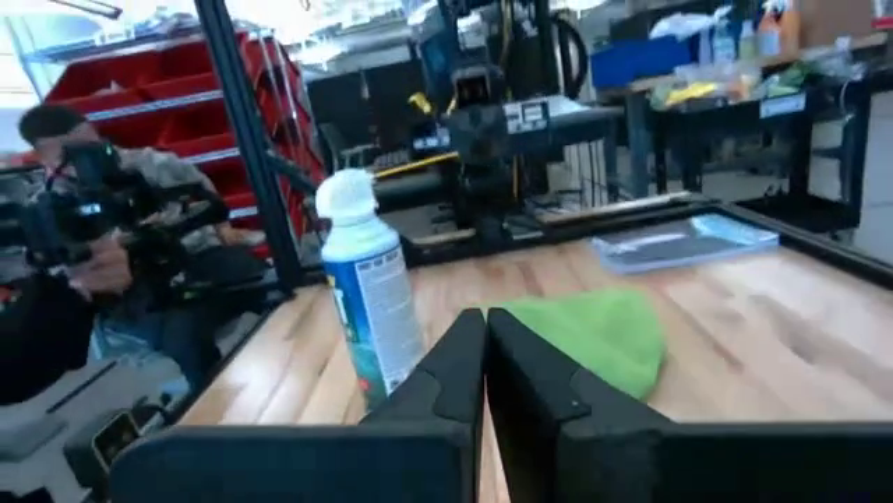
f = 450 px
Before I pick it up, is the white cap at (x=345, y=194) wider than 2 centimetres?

Yep

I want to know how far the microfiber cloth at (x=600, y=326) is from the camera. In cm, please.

41.1 centimetres

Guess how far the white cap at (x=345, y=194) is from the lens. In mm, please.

360 millimetres

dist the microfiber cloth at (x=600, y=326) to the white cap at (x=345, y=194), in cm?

25.3 centimetres

